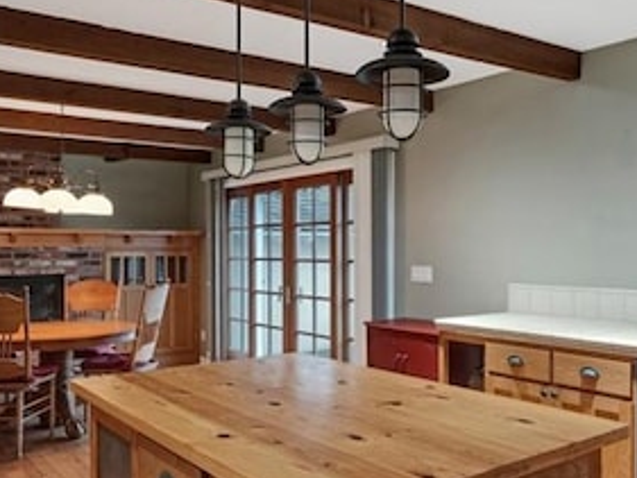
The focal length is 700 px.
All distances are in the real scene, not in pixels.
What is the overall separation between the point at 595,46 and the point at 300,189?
2.83 m

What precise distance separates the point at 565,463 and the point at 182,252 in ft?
20.3

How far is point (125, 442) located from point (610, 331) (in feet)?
6.94

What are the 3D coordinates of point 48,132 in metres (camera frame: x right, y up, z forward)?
(-2.11, 0.84, 5.74)

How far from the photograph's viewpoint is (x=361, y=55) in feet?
12.9

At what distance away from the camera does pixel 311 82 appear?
2326 millimetres

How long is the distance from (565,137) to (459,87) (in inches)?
36.4

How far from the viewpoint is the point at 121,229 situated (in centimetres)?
737

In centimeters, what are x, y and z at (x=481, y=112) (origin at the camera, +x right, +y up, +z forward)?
(102, 79, 429)

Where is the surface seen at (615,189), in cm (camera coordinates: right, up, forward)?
(154, 26, 350)

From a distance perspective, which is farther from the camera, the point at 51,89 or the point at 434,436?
the point at 51,89

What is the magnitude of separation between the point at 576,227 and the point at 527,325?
0.72 meters

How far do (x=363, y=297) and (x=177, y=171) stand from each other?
370cm

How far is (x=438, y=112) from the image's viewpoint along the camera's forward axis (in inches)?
182

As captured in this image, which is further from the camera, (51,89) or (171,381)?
(51,89)

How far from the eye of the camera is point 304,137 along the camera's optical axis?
234 cm

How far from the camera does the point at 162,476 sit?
6.08 ft

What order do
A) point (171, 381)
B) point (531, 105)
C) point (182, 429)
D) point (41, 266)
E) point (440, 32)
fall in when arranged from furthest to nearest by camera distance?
point (41, 266) → point (531, 105) → point (440, 32) → point (171, 381) → point (182, 429)

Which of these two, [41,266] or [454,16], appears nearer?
[454,16]

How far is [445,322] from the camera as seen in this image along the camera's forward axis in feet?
11.5

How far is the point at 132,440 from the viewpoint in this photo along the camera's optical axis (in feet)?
6.72

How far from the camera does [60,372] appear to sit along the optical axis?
195 inches

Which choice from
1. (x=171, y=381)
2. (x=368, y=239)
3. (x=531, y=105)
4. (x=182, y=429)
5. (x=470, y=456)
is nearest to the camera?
(x=470, y=456)
